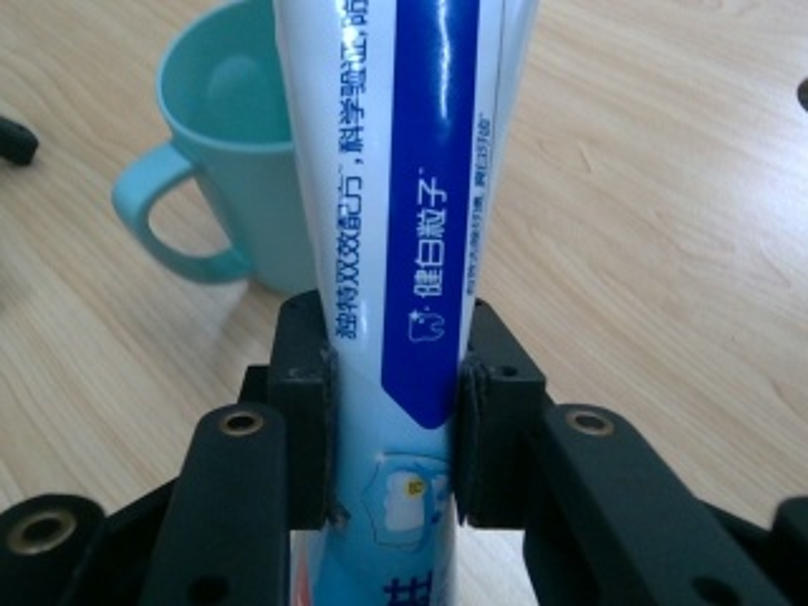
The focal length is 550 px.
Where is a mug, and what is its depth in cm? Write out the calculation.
Position in the image: (220, 89)
Edges: (181, 37), (222, 281)
Span in pixels = √((222 - 181)² + (281 - 37)²) = 247 px
Actual span ≈ 9.5 cm
Depth = focal length × actual span / span in pixels = 550 × 9.5 / 247 = 21.2 cm
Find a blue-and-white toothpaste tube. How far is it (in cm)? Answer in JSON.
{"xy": [402, 69], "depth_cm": 6.5}
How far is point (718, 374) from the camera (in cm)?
22.2
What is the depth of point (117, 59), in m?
0.36
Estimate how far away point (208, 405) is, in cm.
23.4
